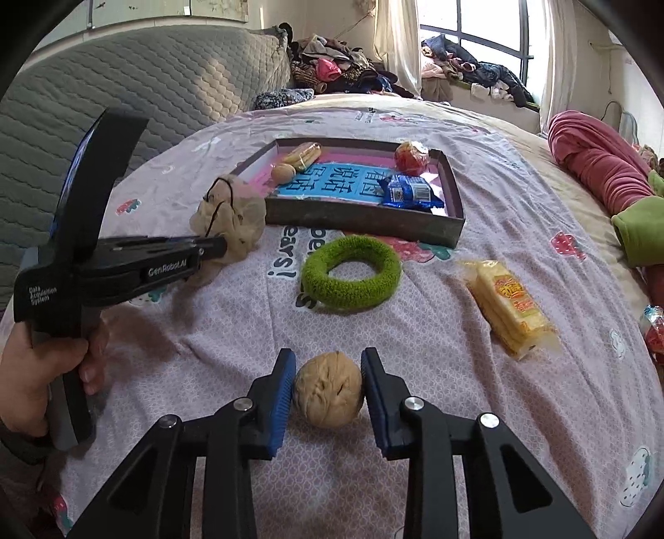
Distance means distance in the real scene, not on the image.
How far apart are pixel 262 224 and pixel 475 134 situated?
0.683 m

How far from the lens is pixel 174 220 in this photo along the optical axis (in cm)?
29.5

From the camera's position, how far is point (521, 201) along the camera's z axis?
0.977 ft

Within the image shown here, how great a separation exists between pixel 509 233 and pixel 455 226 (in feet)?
0.304

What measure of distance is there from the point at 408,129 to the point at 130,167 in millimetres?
777

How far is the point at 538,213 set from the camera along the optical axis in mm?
278

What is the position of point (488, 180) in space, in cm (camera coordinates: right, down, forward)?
(26.9, -18.6, 34.1)

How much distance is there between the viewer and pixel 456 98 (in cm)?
180.4

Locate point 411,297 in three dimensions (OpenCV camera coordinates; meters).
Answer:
(0.062, 0.006, 0.187)

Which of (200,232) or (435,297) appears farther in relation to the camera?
(200,232)

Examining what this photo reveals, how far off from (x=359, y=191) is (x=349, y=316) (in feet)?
0.660

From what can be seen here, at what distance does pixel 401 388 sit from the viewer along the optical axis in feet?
0.276

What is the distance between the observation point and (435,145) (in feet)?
1.404

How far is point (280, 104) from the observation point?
99.0 centimetres

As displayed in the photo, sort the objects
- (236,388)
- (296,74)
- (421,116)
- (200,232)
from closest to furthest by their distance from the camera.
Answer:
1. (236,388)
2. (200,232)
3. (421,116)
4. (296,74)

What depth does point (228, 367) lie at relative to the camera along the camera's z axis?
0.498 feet

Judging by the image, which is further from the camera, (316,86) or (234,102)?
(316,86)

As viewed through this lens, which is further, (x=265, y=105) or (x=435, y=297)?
(x=265, y=105)

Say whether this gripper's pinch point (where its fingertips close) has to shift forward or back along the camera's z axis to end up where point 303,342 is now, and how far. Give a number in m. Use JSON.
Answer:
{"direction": "forward", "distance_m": 0.035}

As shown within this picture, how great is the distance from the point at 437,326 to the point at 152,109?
0.955 meters

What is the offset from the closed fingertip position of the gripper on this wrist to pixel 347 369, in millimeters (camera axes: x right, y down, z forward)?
(7, -3, -25)

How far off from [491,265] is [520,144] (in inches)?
34.48

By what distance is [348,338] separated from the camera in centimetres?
16.5

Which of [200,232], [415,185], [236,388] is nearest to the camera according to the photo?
[236,388]

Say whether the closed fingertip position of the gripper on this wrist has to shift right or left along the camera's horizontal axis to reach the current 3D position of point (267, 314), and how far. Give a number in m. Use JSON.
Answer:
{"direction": "left", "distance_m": 0.047}

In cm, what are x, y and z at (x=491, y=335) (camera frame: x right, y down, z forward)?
(11.4, 3.2, 15.3)

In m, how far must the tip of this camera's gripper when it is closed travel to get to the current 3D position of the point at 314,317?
0.054
